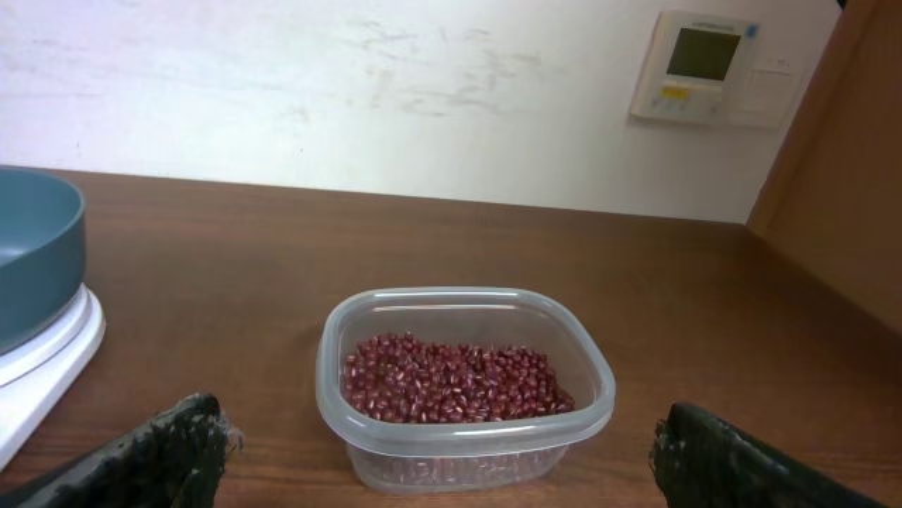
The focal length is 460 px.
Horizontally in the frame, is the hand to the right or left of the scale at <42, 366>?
Right.
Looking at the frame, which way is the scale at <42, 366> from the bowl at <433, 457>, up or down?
Up.
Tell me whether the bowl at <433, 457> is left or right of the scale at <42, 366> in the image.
Right.
